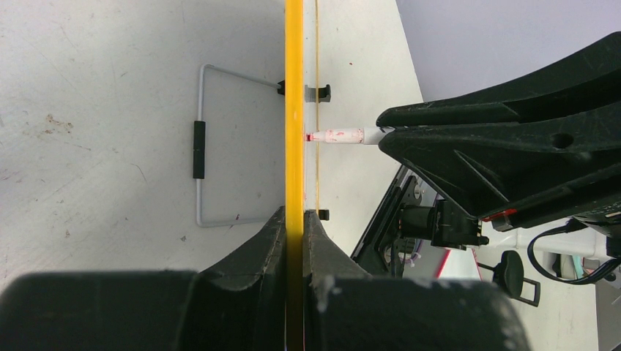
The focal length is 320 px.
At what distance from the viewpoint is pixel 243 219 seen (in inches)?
13.10

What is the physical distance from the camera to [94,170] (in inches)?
9.01

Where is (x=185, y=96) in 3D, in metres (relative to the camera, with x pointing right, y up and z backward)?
(-0.110, 0.075, -0.281)

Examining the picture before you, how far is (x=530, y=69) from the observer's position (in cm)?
59.4

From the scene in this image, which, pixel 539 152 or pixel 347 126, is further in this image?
pixel 347 126

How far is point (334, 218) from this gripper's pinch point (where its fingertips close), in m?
0.311

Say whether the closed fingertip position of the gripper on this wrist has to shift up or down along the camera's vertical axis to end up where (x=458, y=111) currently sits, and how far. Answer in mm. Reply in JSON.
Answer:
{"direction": "up", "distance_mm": 52}

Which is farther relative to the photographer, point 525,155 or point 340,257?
point 525,155

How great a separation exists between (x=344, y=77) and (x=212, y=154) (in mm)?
255

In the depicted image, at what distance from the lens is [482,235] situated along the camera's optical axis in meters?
0.491

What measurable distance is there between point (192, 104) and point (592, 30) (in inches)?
25.15

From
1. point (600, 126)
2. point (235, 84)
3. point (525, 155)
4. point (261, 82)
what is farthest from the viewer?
point (261, 82)

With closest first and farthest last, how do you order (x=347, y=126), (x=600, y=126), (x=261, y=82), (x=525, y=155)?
1. (x=600, y=126)
2. (x=525, y=155)
3. (x=261, y=82)
4. (x=347, y=126)

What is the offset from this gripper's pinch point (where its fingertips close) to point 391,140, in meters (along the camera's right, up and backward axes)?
(0.047, 0.037, -0.011)

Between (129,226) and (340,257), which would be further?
(129,226)

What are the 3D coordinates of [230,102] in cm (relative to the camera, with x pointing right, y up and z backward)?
(-7.9, 7.7, -31.8)

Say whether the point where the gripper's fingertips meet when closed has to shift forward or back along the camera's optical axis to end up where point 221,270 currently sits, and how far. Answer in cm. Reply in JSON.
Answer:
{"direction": "back", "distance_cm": 7.3}

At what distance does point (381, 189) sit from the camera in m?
0.562

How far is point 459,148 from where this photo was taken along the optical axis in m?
0.160

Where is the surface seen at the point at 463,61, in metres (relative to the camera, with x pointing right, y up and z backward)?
(0.319, 0.244, -0.645)

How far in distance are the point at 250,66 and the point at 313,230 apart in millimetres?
271

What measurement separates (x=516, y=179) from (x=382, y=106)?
0.414 m

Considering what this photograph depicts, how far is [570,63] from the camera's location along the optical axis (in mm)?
155

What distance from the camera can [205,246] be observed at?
0.299 m

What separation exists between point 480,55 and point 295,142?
0.662 metres

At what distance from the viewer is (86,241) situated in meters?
0.225

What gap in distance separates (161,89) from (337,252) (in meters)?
0.238
